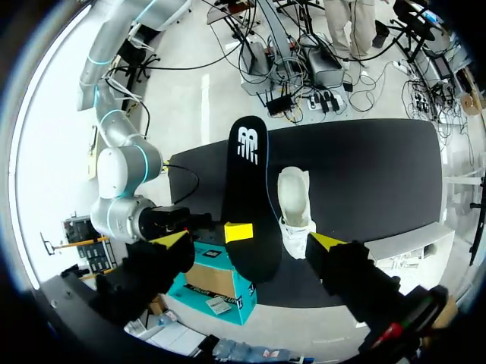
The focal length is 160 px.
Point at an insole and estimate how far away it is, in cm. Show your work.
Pixel: (255, 257)
Opposite edges: (223, 203), (268, 197)
Apparent size = √((268 - 223)² + (203 - 197)²) = 45 px
Real size ≈ 6.5 cm
Depth = focal length · real size / apparent size = 160 · 6.5 / 45 = 23.1 cm
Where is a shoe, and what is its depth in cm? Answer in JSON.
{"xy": [296, 223], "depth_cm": 37.4}
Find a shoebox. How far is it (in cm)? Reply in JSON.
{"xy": [211, 288], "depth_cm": 61.6}
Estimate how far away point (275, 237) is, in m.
0.211
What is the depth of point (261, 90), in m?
1.075
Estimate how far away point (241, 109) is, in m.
1.376
